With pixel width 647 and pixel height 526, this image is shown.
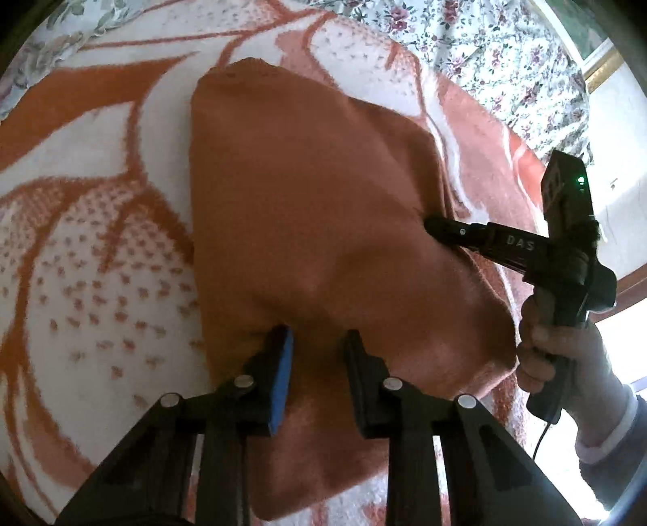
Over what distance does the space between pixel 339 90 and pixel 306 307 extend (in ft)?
0.85

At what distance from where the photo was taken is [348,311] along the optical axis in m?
0.13

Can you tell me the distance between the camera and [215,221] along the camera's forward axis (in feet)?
0.39

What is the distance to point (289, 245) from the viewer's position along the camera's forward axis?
128 millimetres

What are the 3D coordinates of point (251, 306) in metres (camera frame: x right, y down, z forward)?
(-0.032, 0.017, 0.114)

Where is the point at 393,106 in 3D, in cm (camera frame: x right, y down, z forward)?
(9.8, -22.0, 27.4)

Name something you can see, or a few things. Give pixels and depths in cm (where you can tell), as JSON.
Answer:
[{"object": "pale wall", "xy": [619, 130]}, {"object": "orange-brown garment", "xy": [316, 211], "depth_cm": 14.0}, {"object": "floral sheet", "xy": [506, 61]}]

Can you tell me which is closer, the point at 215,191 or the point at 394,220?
the point at 215,191

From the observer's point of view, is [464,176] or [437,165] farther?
[464,176]

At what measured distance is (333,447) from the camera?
3.98 inches

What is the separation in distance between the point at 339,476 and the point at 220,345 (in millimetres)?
91

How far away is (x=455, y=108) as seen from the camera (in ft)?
1.11

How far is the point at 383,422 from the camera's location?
65 millimetres

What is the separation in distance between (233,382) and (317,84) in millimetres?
235

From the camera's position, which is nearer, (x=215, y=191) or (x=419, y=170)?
(x=215, y=191)

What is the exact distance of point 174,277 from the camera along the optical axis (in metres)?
0.12

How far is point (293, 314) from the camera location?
4.74 inches

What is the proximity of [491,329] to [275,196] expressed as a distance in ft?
0.63
